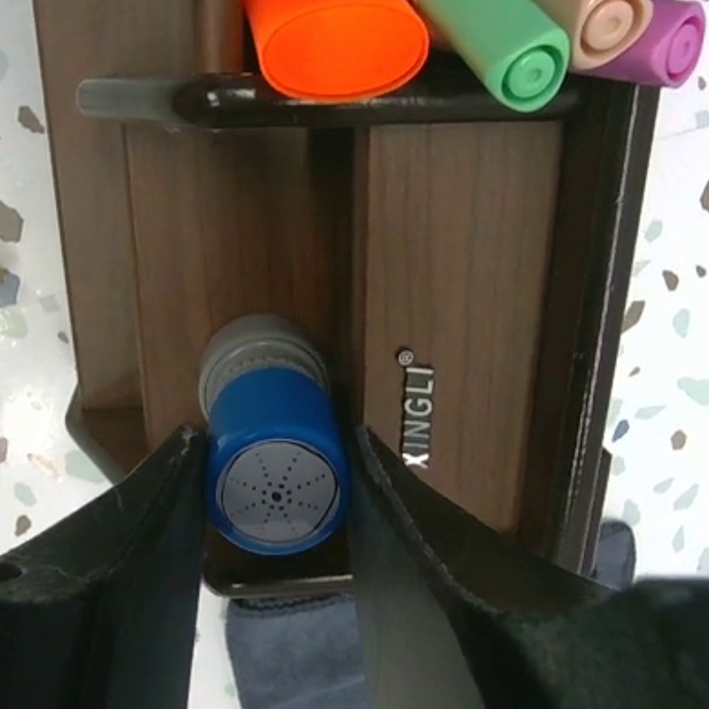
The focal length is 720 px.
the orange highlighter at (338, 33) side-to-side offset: 1 centimetre to the right
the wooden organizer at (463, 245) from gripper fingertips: 5 centimetres
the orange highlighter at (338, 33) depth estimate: 11 centimetres
